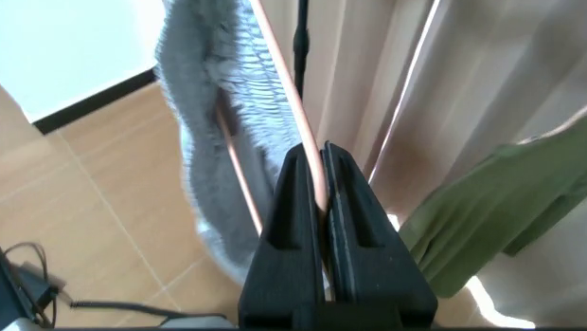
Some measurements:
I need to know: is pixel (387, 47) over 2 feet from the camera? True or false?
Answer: True
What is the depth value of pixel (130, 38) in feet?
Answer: Roughly 5.6 feet
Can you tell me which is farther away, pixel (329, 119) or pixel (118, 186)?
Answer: Pixel (118, 186)
